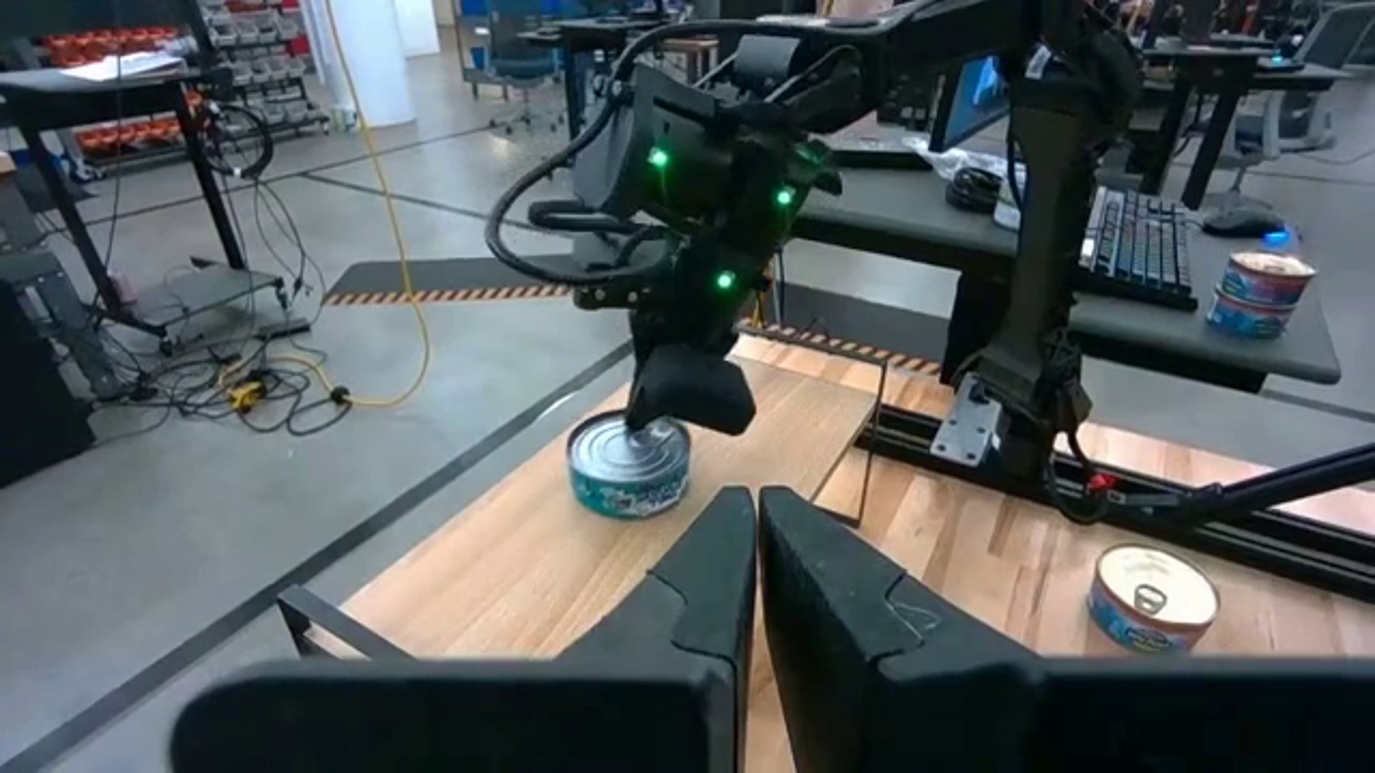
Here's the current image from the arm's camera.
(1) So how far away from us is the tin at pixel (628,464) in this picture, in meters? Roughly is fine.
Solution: Looks like 0.46 meters.
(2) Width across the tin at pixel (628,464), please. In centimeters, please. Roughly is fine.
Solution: My estimate is 8 centimeters.
